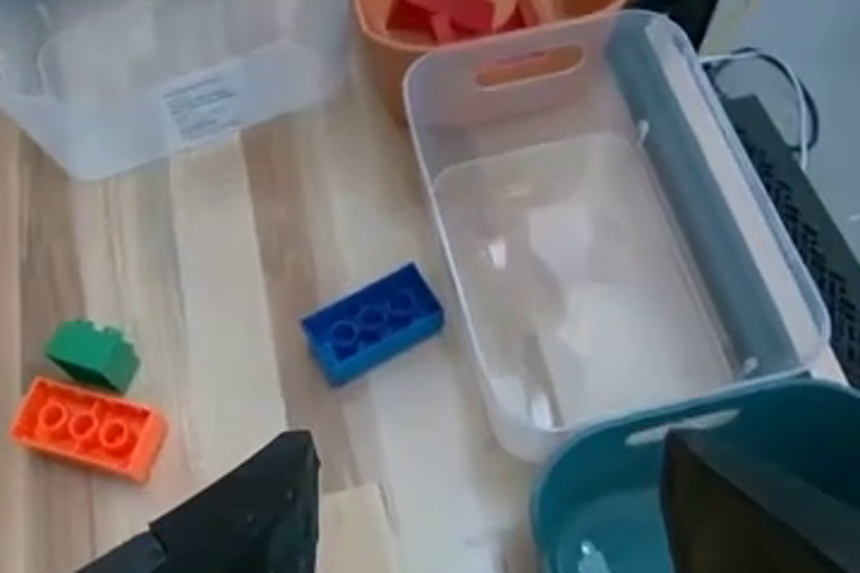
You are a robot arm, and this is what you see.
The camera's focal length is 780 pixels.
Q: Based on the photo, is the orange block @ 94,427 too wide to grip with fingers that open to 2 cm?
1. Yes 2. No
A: 1.
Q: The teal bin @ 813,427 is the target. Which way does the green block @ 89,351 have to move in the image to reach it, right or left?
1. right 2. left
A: 1.
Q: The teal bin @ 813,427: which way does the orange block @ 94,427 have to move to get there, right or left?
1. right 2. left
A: 1.
